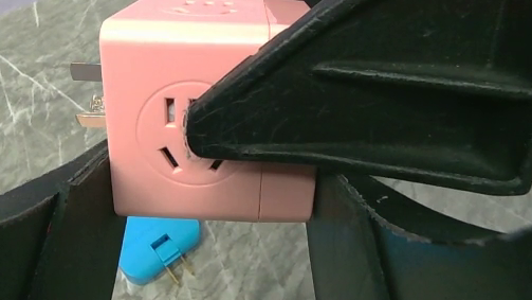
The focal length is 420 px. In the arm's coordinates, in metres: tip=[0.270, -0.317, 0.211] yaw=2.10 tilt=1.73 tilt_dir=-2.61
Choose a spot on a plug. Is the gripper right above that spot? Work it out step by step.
Plug: pixel (169, 46)
Where the gripper would land: (219, 141)
Offset right in the image ~ -0.011 m
Offset up in the image ~ -0.017 m (as if seen from straight overhead; perspective puts the point's pixel above the landing spot)
Image right, in the arm's axes = (cos(yaw), sin(yaw)) = (cos(2.10), sin(2.10)) = (-0.505, 0.863)
Image up, in the arm's axes = (-sin(yaw), cos(yaw)) = (-0.863, -0.505)
Move = offset right * image right + offset up * image up = -0.011 * (-0.505, 0.863) + (-0.017) * (-0.863, -0.505) = (0.020, -0.001) m
Target = tip + move = (0.270, -0.317) + (0.020, -0.001) = (0.290, -0.318) m
Length of the move = sqrt(0.020**2 + (-0.001)**2) = 0.02002 m
Lined up (within 0.02 m)? 0.02002 >= 0.02, so no
